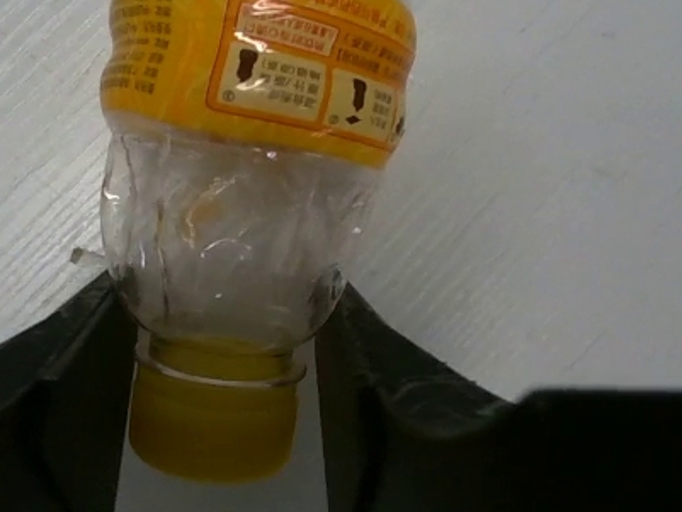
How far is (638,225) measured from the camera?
0.17 metres

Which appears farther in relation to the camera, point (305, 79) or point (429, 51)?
point (429, 51)

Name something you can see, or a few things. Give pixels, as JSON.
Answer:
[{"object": "clear plastic bottle", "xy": [264, 102]}]

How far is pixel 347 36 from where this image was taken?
3.90 inches

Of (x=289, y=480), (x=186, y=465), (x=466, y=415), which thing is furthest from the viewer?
(x=289, y=480)

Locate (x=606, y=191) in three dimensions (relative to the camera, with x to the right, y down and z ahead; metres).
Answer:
(0.063, -0.016, 0.168)

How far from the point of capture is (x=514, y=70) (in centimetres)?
16.3

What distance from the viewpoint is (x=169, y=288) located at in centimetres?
10.6

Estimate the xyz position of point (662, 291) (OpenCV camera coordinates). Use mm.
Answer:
(76, 8, 171)

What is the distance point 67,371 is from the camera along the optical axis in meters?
0.09

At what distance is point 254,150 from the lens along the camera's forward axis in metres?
0.10

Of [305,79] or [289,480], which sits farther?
[289,480]

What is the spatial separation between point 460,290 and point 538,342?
23 mm

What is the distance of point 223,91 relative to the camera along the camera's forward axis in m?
0.10

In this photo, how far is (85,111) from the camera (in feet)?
0.47

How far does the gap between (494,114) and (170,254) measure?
9.2 cm

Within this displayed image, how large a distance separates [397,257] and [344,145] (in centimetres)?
6.0
